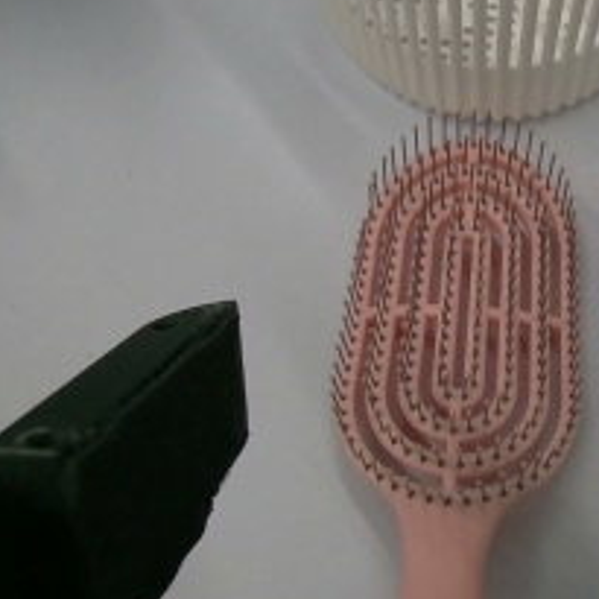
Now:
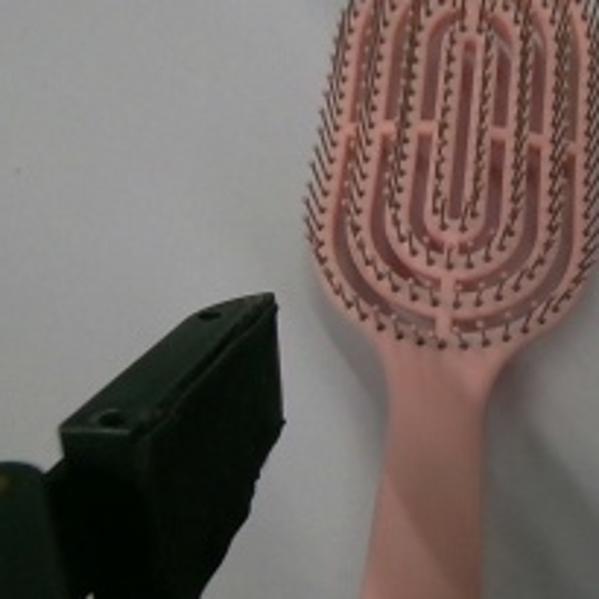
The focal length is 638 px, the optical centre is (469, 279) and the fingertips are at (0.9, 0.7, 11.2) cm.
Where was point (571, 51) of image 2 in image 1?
[552, 241]
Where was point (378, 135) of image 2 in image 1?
[392, 318]
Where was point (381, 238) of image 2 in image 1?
[395, 407]
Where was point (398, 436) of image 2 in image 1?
[411, 586]
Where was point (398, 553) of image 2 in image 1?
out of view
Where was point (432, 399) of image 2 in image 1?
[440, 551]
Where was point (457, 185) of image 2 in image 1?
[459, 359]
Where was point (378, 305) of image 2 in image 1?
[392, 467]
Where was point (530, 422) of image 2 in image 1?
[529, 573]
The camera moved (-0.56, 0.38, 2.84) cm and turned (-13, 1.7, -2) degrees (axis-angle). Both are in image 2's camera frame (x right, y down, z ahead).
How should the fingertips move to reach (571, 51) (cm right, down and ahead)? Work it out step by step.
Same point in image 1: (552, 241)
Lens distortion: small
Without the rotation = (552, 241) rotated by (13, -1.7, 2) degrees = (540, 94)
Shift in y = 94 − 51 = 43 px
Pixels from centre = 94 − 279 = -185 px
Depth = (focal length × move down − pixels from centre × move ahead) ÷ shift = (638 × 0.38 − (-185) × 2.84) ÷ 43 = (242.44 − (-525.4)) ÷ 43 = 767.84 ÷ 43 = 17.9 cm
Right of the camera = (x − centre x) × depth ÷ focal length = (571 − 469) × 17.9 ÷ 638 = 2.9 cm
Down from the camera = (y − centre y) × depth ÷ focal length = (51 − 279) × 17.9 ÷ 638 = -6.4 cm
From the fingertips = (right, down, depth) − fingertips = (2.9, -6.4, 17.9) − (0.9, 0.7, 11.2) = (2.0, -7.1, 6.7) cm
Between the fingers? no
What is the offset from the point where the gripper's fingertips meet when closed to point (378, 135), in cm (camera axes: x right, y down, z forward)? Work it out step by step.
Same point in image 1: (392, 318)
Lens distortion: small
Without the rotation = (392, 318) rotated by (13, -1.7, 2) degrees = (373, 169)
Shift in y = 169 − 135 = 34 px
Pixels from centre = 169 − 279 = -110 px
Depth = (focal length × move down − pixels from centre × move ahead) ÷ shift = (638 × 0.38 − (-110) × 2.84) ÷ 34 = (242.44 − (-312.4)) ÷ 34 = 554.84 ÷ 34 = 16.3 cm
Right of the camera = (x − centre x) × depth ÷ focal length = (378 − 469) × 16.3 ÷ 638 = -2.3 cm
Down from the camera = (y − centre y) × depth ÷ focal length = (135 − 279) × 16.3 ÷ 638 = -3.7 cm
From the fingertips = (right, down, depth) − fingertips = (-2.3, -3.7, 16.3) − (0.9, 0.7, 11.2) = (-3.2, -4.4, 5.1) cm
Between the fingers? no
